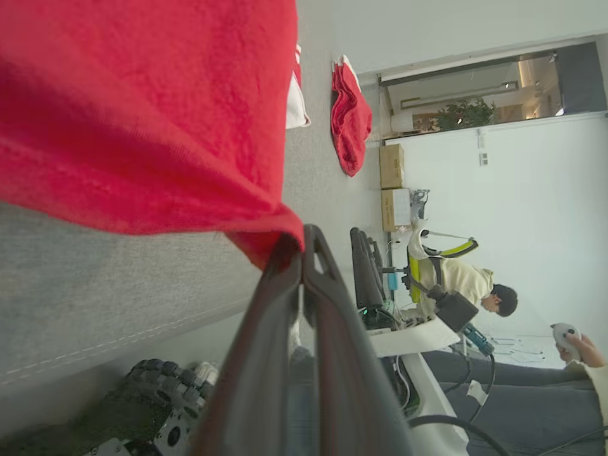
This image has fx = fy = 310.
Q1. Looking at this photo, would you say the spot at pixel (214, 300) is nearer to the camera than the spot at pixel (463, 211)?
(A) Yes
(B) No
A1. A

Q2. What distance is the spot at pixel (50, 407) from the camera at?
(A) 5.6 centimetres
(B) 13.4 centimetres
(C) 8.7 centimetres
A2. B

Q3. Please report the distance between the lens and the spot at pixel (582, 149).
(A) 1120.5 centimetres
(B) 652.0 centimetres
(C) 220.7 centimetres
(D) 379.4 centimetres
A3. D

